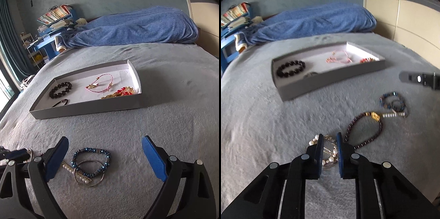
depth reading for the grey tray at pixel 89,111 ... 8.6 inches
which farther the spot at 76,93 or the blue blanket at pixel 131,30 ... the blue blanket at pixel 131,30
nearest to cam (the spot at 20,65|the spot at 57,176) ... the spot at 57,176
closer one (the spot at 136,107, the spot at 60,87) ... the spot at 136,107
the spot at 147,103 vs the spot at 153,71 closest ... the spot at 147,103
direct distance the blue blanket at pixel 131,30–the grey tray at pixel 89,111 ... 33.2 inches
